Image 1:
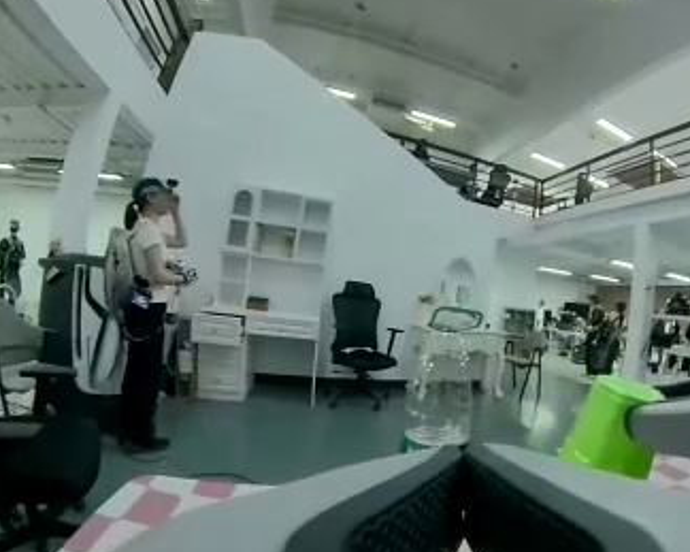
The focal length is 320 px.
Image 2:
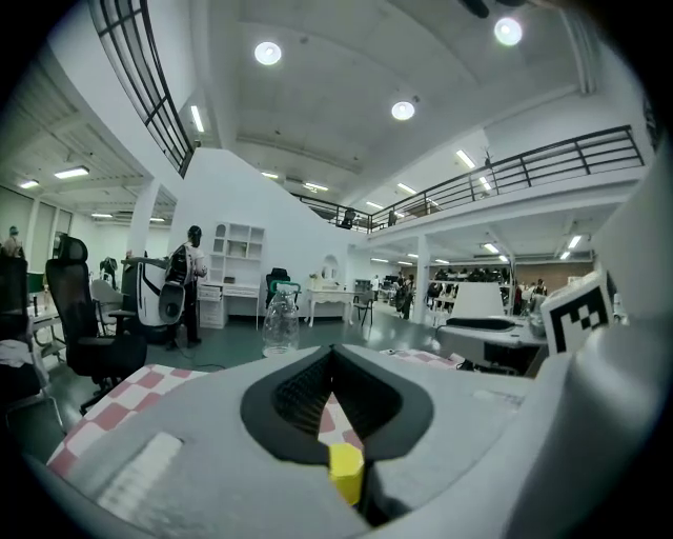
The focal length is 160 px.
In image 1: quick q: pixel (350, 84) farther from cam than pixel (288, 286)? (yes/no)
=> yes
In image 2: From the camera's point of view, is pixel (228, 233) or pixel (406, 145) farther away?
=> pixel (406, 145)
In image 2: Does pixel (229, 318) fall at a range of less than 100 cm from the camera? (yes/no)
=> no
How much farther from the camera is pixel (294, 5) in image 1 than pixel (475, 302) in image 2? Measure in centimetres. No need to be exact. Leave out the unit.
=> 476
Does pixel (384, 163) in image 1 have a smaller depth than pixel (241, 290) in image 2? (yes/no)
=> no
